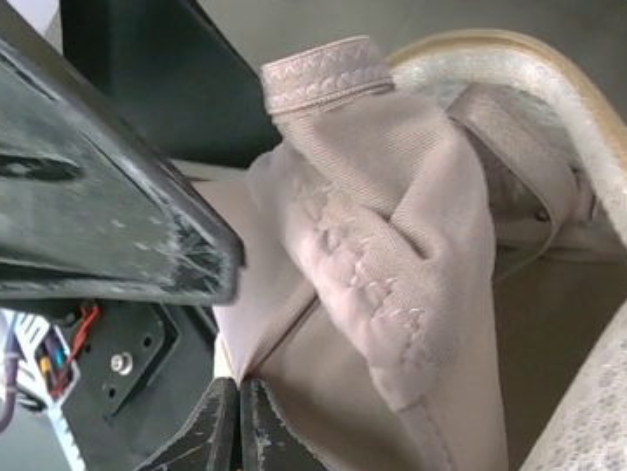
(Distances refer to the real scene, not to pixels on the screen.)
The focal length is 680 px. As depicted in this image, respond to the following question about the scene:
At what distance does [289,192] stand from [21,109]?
0.181 ft

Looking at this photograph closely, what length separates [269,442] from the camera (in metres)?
0.101

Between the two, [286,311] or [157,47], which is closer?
[286,311]

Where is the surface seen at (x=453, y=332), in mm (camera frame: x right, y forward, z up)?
(28, 137, -19)

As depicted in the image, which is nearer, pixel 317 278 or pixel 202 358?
pixel 317 278

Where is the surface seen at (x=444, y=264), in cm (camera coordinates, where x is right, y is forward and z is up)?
(2.5, 13.5, -0.6)

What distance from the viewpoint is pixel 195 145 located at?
20.5cm

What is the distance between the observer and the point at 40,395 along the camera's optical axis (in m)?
0.444

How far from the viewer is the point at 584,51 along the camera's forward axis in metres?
0.282

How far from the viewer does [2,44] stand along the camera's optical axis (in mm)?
108

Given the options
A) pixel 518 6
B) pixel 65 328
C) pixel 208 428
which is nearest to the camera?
pixel 208 428

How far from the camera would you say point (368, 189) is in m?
0.136

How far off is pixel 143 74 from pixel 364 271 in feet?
0.344

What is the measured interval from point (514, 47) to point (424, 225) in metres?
0.054

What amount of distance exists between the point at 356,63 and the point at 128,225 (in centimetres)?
5.7

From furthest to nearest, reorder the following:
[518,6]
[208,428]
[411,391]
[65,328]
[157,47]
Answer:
[65,328], [518,6], [157,47], [411,391], [208,428]

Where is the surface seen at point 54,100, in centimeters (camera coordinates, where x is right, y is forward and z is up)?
(-4.4, 11.4, 2.3)

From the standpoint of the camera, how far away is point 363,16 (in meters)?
0.360

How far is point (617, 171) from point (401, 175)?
43mm

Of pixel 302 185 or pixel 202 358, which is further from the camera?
pixel 202 358

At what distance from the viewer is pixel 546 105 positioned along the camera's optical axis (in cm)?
16.6

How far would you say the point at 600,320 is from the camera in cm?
23.5

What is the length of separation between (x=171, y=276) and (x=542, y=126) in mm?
101
